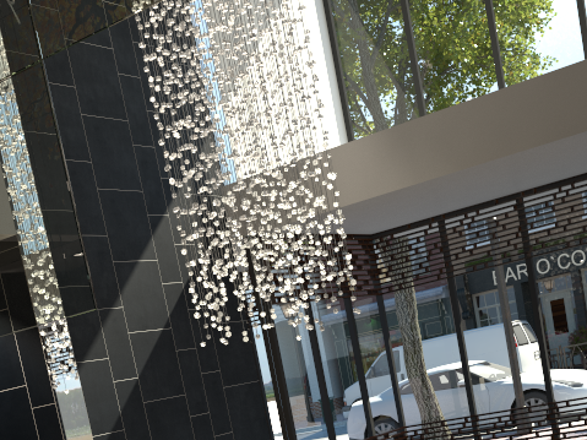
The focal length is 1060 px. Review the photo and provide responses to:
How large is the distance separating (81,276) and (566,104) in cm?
676

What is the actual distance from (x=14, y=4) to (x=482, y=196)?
8.72m

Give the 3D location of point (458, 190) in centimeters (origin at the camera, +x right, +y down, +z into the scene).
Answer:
(151, -24, 1027)

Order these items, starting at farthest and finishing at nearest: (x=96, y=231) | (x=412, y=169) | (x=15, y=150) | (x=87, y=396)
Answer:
(x=412, y=169)
(x=96, y=231)
(x=87, y=396)
(x=15, y=150)

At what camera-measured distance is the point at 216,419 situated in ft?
29.9

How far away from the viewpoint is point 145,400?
8408 mm

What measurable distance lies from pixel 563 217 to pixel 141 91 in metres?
4.38

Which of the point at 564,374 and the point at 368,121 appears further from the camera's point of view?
the point at 368,121

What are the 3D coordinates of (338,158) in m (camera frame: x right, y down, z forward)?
(0.39, -0.49, 9.77)

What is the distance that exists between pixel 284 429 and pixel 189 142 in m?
2.79

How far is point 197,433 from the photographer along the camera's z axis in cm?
885

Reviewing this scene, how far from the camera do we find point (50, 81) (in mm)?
8513

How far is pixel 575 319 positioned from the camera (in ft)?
35.9

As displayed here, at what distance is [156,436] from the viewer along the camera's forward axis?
27.5 ft

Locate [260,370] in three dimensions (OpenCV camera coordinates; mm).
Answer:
(-300, 1346, 9865)

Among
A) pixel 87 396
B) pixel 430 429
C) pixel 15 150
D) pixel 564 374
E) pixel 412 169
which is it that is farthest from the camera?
pixel 430 429

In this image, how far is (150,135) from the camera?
937cm

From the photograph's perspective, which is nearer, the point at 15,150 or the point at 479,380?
the point at 15,150

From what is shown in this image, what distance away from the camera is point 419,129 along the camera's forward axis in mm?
9379

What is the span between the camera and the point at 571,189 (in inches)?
432

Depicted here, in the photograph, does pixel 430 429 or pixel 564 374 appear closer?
pixel 564 374

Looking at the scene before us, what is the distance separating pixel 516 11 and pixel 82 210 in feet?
16.9

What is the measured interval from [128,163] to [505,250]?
4293 millimetres
